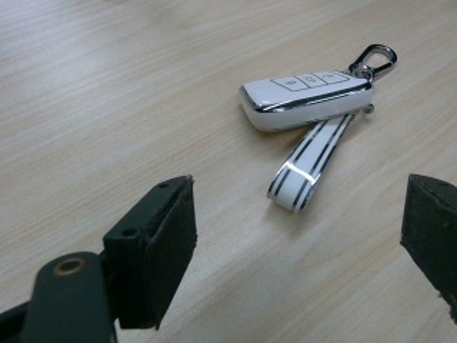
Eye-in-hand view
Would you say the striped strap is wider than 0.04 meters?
No
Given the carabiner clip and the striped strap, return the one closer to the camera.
striped strap
